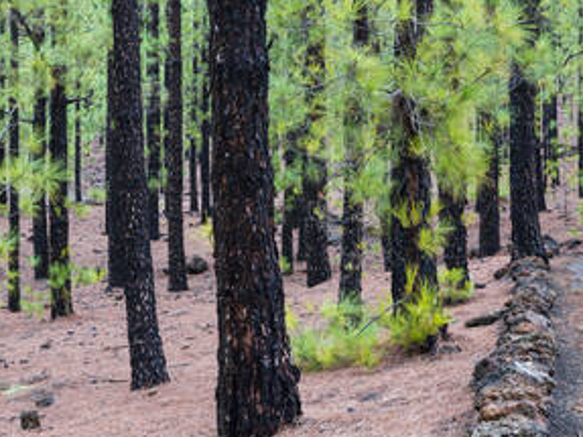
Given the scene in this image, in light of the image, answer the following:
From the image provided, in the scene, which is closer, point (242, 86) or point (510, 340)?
point (242, 86)

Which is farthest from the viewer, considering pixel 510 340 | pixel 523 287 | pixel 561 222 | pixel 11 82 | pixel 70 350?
pixel 561 222

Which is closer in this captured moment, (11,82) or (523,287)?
(523,287)

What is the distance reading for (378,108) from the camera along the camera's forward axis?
6.99 m

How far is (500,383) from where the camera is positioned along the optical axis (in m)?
5.44

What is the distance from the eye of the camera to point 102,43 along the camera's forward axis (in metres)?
15.0

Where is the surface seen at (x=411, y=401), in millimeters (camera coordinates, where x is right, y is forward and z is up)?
(960, 6052, -1454)

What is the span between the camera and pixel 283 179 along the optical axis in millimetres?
13995

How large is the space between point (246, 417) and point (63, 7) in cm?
1063

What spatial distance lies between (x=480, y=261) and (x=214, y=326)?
6854mm

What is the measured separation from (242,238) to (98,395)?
463 cm

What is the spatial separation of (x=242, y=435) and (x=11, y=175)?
491cm

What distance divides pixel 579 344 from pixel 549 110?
77.9 feet

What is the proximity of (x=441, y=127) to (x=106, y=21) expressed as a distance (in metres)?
11.1

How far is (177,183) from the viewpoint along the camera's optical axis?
17.0 meters

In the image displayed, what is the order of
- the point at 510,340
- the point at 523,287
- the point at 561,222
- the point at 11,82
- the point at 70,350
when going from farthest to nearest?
the point at 561,222, the point at 11,82, the point at 70,350, the point at 523,287, the point at 510,340

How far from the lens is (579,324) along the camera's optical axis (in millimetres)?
8667

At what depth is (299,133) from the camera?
1298 cm

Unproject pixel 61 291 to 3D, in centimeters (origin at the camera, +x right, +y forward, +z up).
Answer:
(-455, 1601, -147)

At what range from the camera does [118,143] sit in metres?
9.01

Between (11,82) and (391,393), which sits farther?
(11,82)

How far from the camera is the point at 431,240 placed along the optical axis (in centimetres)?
760

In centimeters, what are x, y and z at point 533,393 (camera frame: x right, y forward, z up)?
(168, 519, -121)
